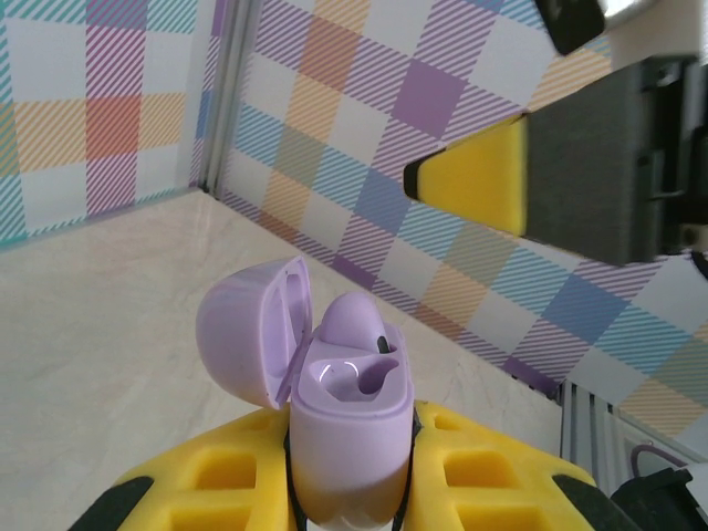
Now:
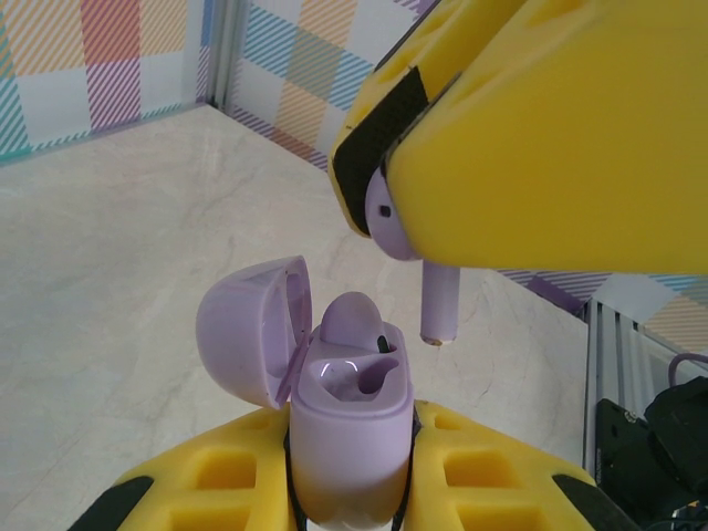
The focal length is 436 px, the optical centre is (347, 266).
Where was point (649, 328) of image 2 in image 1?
[624, 410]
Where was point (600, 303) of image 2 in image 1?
[574, 384]
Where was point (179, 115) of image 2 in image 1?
[171, 200]
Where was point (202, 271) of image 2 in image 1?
[180, 357]
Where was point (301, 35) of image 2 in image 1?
[288, 131]
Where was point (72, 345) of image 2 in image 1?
[43, 436]
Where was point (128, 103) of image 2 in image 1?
[124, 190]
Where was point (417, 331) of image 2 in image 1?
hidden
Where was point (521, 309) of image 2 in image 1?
[495, 392]
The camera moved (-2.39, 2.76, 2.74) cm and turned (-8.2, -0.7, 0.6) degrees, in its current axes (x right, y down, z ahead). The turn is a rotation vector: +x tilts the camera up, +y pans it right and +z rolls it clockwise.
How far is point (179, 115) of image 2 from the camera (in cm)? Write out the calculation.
Match in image 1: (171, 200)
Lens distortion: small
Without the rotation = (171, 200) rotated by (8.2, 0.7, -0.6) degrees = (171, 137)
Shift in y = 137 - 115 = 22 px
Pixels from centre = 137 - 266 = -129 px
Depth = (focal length * move down - pixels from centre * move ahead) / shift = (436 * 2.76 - (-129) * 2.74) / 22 = (1203.36 - (-353.46)) / 22 = 1556.82 / 22 = 70.8 cm
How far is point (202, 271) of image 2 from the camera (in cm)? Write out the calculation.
Match in image 1: (180, 357)
Lens distortion: small
Without the rotation = (180, 357) rotated by (8.2, 0.7, -0.6) degrees = (190, 295)
Shift in y = 295 - 271 = 24 px
Pixels from centre = 295 - 266 = 29 px
Depth = (focal length * move down - pixels from centre * move ahead) / shift = (436 * 2.76 - 29 * 2.74) / 24 = (1203.36 - 79.46) / 24 = 1123.9 / 24 = 46.8 cm
